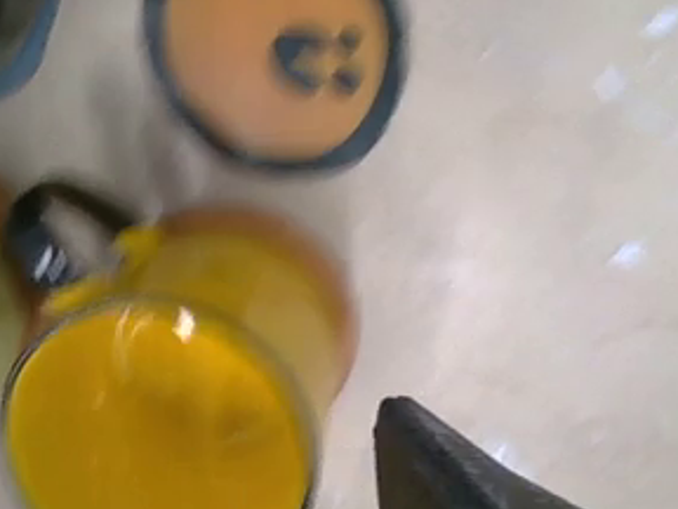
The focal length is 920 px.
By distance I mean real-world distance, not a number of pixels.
range pixel (x=318, y=319) to pixel (x=144, y=81): 0.099m.
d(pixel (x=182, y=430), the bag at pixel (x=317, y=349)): Bag not visible.
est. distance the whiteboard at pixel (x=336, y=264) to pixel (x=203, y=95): No whiteboard in this image.
depth to the glossy yellow-orange handled mug at pixel (x=156, y=472): 0.254m.
